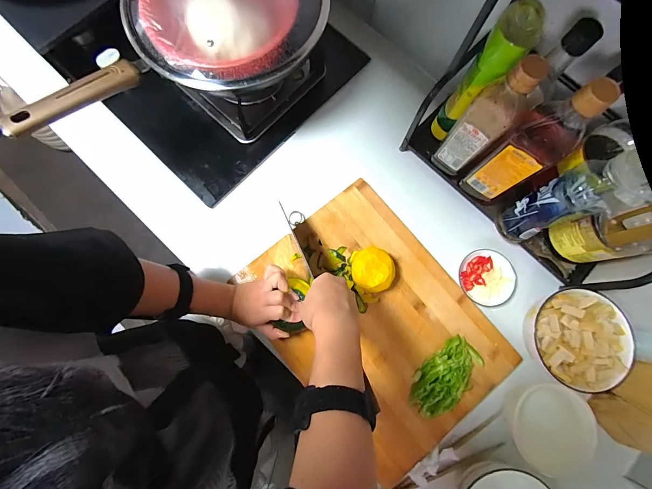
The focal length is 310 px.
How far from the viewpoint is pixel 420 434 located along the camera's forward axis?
0.48 meters

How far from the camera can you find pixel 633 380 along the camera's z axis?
0.47 metres

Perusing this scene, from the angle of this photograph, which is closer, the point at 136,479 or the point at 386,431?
the point at 136,479

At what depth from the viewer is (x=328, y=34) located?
60.8cm

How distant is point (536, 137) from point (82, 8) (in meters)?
0.77

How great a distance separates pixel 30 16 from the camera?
0.53 m

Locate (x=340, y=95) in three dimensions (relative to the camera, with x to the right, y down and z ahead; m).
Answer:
(0.029, -0.299, 0.612)

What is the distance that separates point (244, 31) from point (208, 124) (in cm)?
18.3

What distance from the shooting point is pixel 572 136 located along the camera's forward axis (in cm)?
36.9

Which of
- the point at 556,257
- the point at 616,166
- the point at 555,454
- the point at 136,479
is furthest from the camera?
the point at 556,257

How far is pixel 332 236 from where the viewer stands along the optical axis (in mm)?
543

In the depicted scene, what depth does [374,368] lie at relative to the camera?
0.50 m

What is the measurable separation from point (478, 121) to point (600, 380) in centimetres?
42.5

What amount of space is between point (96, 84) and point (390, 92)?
476mm

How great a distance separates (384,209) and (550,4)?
35.4 centimetres

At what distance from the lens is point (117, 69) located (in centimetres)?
42.6

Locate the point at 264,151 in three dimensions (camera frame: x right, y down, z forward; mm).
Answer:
(-116, -176, 581)

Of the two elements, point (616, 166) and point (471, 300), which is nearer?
point (616, 166)

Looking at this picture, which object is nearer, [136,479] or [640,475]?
[136,479]

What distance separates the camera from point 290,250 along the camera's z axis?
53.5cm

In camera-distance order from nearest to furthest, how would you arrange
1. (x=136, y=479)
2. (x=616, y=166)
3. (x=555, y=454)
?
1. (x=136, y=479)
2. (x=616, y=166)
3. (x=555, y=454)

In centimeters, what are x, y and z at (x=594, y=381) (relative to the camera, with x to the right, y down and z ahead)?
(39.1, 20.0, 44.6)

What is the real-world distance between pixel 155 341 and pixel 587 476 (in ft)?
2.36
